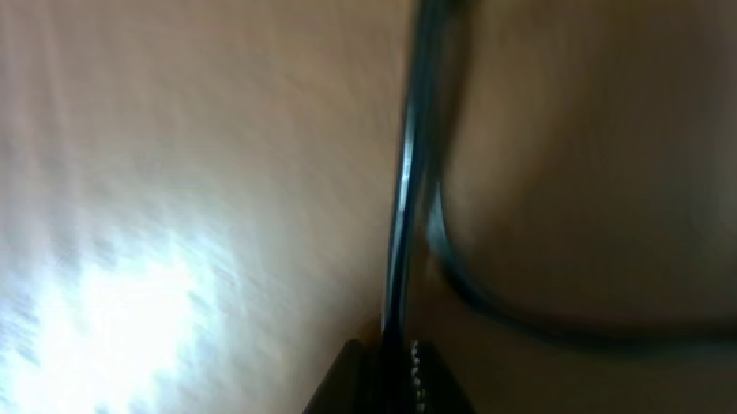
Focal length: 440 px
How far away does point (x=363, y=353) sit from the point where this was shot?
a) 1.9 inches
b) 3.5 inches
b)
Can you tell how far point (x=213, y=327) is from the camera?
a) 3.7 inches
b) 6.3 inches
a)
What depth would a depth sensor at the camera report for point (x=394, y=109)?
a) 9.2 inches
b) 14.6 inches
c) 3.7 inches
d) 5.9 inches
c)
Distance of point (x=394, y=109) relative to point (x=649, y=136)?
a) 2.3 inches
b) 1.4 inches
c) 0.9 inches
a)
From the camera, how far is point (x=240, y=263)?
a) 2.0 inches
b) 13.1 inches
c) 3.7 inches
d) 7.0 inches
c)
Need depth of point (x=538, y=249) from the camera.
a) 7.3 inches
b) 3.8 inches
c) 14.0 inches
b)
distance from camera to point (x=649, y=136)?
a) 2.3 inches
b) 3.8 inches
b)
